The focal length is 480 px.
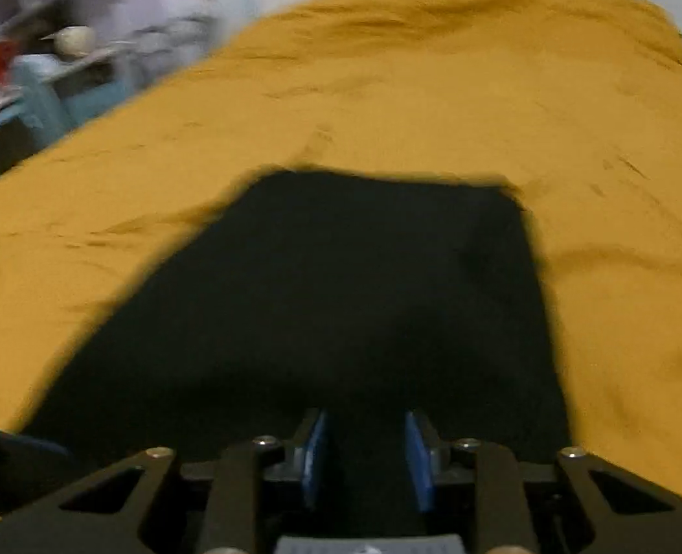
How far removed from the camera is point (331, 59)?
1371 mm

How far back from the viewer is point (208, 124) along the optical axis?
913mm

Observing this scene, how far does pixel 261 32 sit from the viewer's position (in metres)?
1.599

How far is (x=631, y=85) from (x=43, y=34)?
3.026m

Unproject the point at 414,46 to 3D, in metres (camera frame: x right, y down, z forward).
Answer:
(0.216, -0.714, 1.375)

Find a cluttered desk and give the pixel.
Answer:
(6, 83)

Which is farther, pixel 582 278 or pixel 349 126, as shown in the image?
pixel 349 126

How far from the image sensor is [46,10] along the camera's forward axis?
2173mm

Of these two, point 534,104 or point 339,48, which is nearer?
point 534,104

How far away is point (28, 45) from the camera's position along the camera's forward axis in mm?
2344

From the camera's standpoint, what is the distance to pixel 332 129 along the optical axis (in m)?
0.690

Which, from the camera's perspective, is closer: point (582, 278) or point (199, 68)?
point (582, 278)

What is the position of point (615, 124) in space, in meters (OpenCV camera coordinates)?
(0.359, -0.209, 0.551)

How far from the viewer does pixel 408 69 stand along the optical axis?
1079 mm

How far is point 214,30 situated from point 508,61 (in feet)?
5.051

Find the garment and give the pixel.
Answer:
[337,297]

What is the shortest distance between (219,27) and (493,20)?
131.6 centimetres

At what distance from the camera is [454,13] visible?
4.627 feet

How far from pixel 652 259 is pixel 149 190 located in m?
0.576
